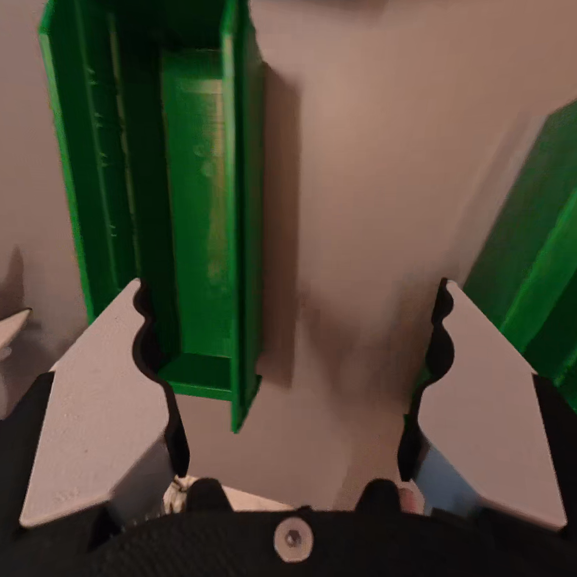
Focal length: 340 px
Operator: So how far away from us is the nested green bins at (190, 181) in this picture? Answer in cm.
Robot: 30 cm
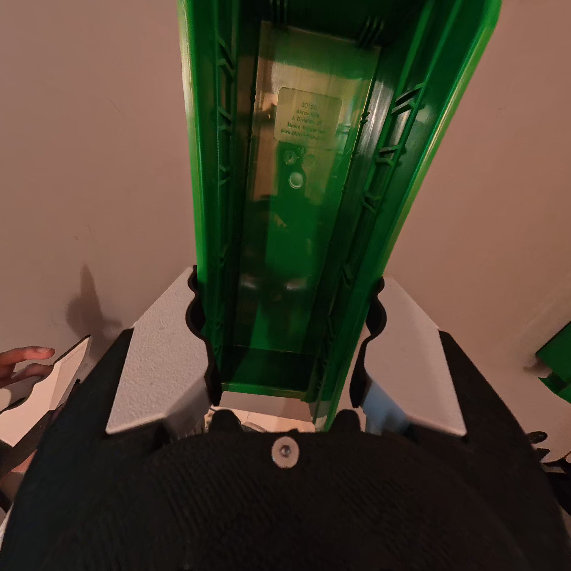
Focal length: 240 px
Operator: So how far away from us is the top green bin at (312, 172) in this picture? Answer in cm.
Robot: 17 cm
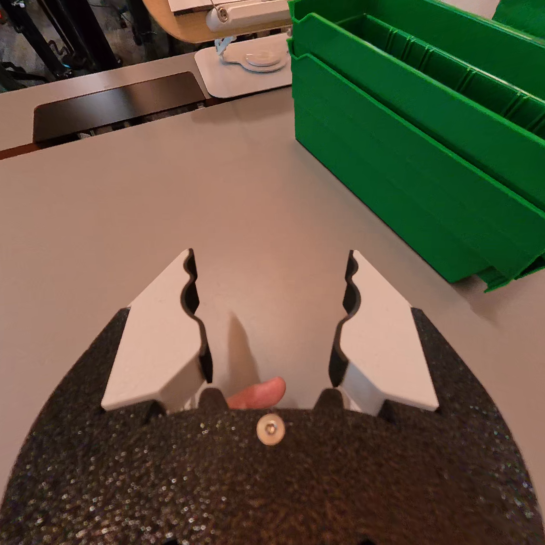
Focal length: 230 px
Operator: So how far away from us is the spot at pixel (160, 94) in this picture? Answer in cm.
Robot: 37 cm
